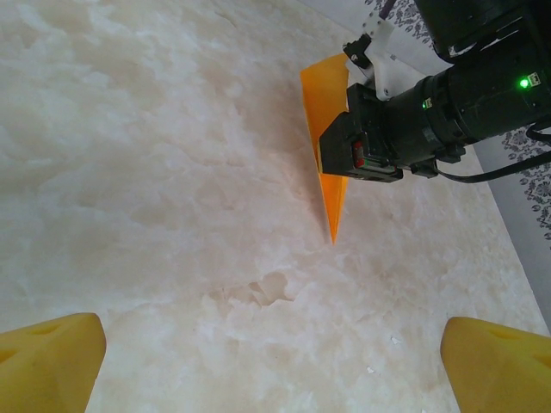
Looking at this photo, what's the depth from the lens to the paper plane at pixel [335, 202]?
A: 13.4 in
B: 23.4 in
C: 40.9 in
A: 13.4 in

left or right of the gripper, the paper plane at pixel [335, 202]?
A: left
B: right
B: right

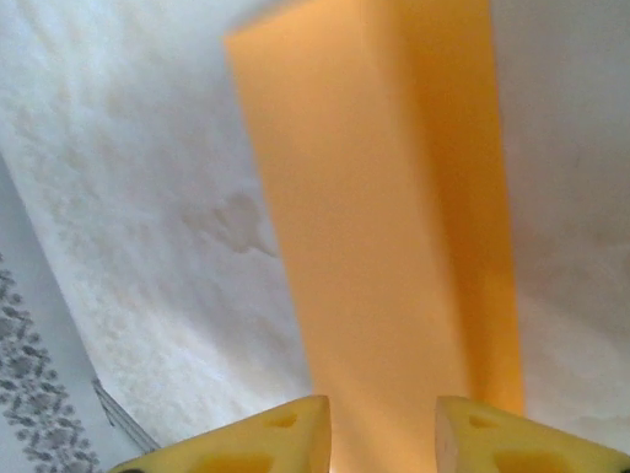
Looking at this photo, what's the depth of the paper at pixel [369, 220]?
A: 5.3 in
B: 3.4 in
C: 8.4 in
A: 5.3 in

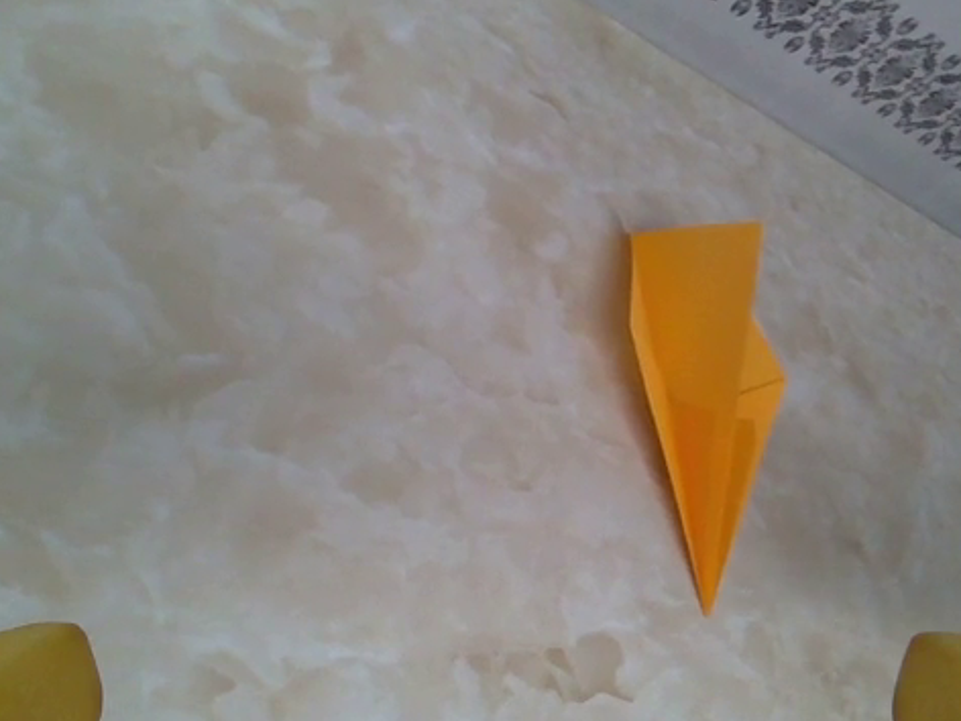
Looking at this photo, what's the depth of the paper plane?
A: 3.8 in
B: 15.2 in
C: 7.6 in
B: 15.2 in

